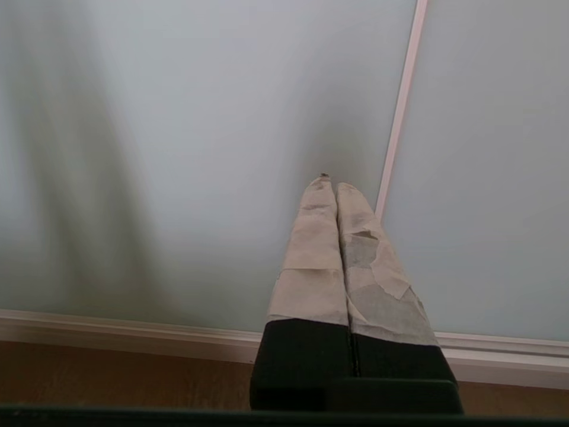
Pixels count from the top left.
Operator: i need the depth for the spot at (216, 171)
Options: 57 cm | 31 cm
Robot: 57 cm
Operator: Please give distance of the spot at (421, 257) from the spot at (489, 94).
Options: 7 cm | 4 cm | 14 cm | 27 cm
Robot: 27 cm
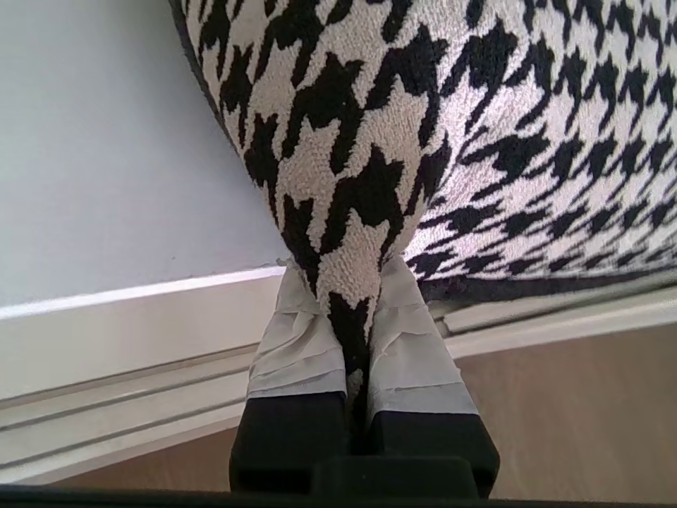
Operator: i need the depth for the spot at (164, 461)
Options: 95 cm | 59 cm
Robot: 59 cm
Operator: Please give distance of the spot at (164, 461) from the spot at (247, 322).
Options: 7 cm | 10 cm | 21 cm | 15 cm
Robot: 21 cm
